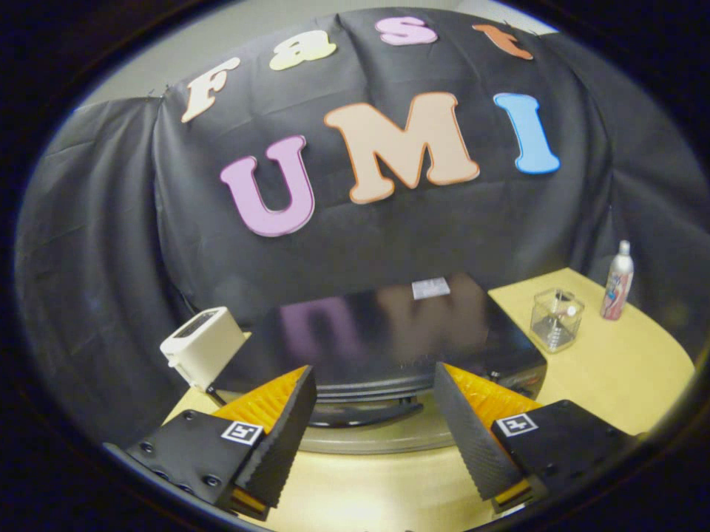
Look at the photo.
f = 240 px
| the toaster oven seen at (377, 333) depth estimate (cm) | 24.4 |
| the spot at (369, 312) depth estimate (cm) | 29.4 |
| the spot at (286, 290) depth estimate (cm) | 70.7 |
